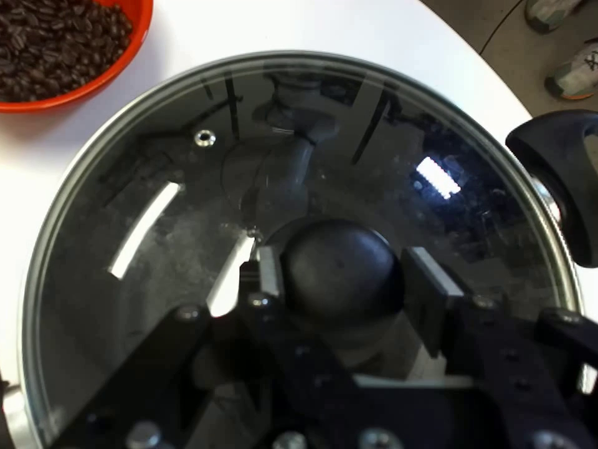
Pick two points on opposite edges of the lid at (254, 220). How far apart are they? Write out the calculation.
Physical size ≈ 22.7 cm
Endpoints: (28, 279), (510, 155)
Size in pixels = √((510 - 28)² + (279 - 155)²) = 498 px
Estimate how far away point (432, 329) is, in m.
0.140
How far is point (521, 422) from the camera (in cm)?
7.7
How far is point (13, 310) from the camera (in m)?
0.299
